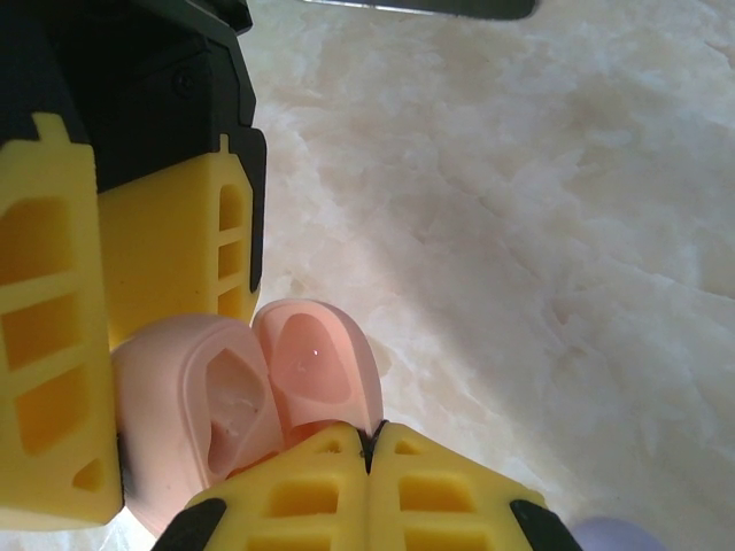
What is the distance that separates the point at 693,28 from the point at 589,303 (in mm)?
223

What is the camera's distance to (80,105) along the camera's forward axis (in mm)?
81

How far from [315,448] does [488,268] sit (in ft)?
0.625

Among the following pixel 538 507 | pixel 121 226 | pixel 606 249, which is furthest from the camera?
pixel 606 249

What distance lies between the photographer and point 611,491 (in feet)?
0.656

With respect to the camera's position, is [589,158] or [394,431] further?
[589,158]

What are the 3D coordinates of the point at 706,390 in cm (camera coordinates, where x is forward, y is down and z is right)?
(21.2, 5.3, 16.1)

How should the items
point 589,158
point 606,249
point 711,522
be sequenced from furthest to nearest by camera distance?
point 589,158
point 606,249
point 711,522

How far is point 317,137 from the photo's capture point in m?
0.303

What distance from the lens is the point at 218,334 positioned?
2.89 inches

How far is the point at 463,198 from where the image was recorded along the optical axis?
0.889 feet

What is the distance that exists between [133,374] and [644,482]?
8.67 inches

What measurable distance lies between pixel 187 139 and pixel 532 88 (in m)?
0.280

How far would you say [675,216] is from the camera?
0.822ft

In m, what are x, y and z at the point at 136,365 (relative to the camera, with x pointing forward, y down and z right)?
(0.069, 0.013, -0.036)

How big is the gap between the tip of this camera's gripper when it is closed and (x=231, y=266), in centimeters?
5.0

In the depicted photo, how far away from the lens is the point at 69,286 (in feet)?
0.185

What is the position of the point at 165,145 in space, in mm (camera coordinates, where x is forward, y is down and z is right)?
(81, -24, -36)

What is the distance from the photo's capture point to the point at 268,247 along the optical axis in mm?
272

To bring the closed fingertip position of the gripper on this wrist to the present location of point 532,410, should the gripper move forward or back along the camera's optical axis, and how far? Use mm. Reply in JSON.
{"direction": "forward", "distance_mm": 124}

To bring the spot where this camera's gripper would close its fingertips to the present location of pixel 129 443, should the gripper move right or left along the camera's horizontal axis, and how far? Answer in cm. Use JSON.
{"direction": "left", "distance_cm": 3.9}

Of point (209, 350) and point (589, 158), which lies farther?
point (589, 158)

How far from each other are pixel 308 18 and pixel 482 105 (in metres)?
0.162

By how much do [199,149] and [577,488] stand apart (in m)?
0.210

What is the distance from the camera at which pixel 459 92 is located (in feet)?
1.001

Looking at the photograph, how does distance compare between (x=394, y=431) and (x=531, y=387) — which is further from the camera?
(x=531, y=387)

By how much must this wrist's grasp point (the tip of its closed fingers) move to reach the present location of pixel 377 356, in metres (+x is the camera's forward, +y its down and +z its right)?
(0.144, 0.005, 0.004)
